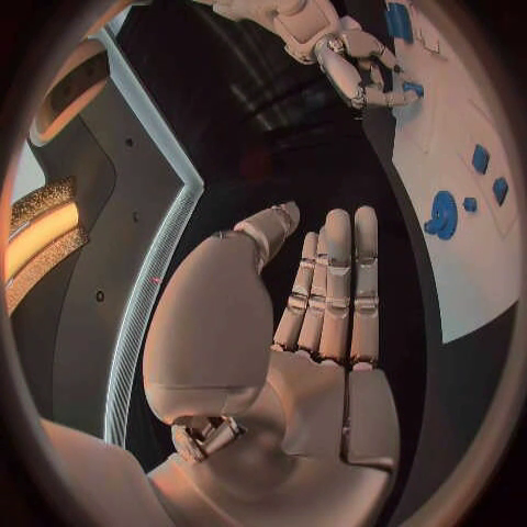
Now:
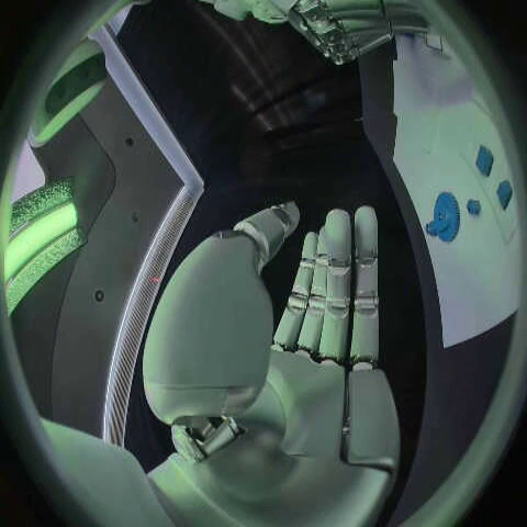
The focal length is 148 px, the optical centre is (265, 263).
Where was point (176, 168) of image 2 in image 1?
[176, 168]
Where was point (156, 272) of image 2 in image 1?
[156, 273]
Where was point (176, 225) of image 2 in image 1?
[176, 225]
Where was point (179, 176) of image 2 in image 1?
[179, 176]
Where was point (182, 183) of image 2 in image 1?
[182, 184]
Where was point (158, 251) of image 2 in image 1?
[158, 252]
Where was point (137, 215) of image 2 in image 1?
[137, 216]
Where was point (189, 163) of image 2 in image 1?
[189, 163]
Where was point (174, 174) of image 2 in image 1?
[173, 174]
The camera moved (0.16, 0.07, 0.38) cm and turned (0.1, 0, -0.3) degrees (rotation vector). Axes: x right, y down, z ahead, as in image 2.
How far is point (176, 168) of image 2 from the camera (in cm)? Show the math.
Same point in image 1: (176, 168)
Lens distortion: too large to triangulate
Depth by eye ≈ 142.2 cm
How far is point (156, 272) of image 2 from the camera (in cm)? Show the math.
Same point in image 1: (156, 273)
Lens distortion: too large to triangulate
Depth by eye ≈ 135.8 cm
